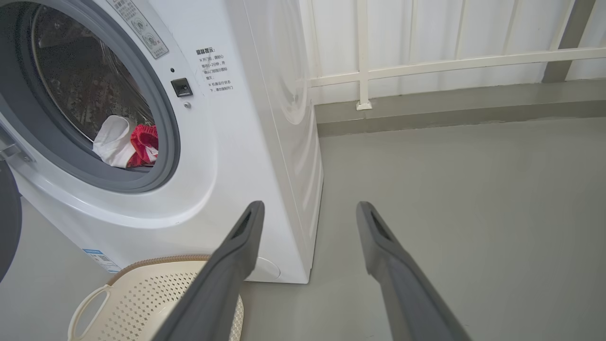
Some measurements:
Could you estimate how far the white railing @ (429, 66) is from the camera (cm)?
96.4 cm
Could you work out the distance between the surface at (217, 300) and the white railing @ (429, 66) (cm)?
115.5 cm
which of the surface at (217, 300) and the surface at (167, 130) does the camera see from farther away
the surface at (167, 130)
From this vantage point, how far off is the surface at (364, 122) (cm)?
100.4 cm
